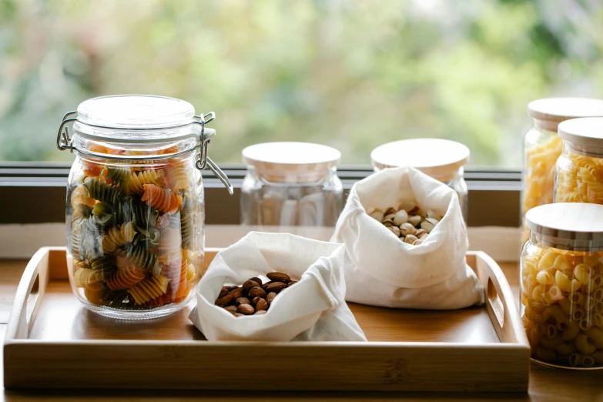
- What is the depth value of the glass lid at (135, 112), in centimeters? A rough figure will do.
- ~89cm.
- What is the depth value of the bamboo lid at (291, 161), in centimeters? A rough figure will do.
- ~101cm.
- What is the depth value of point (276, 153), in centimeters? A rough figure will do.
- ~104cm.
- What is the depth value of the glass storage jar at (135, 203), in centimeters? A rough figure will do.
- ~87cm.
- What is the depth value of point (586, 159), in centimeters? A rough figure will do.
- ~90cm.
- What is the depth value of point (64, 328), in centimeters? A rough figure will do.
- ~91cm.
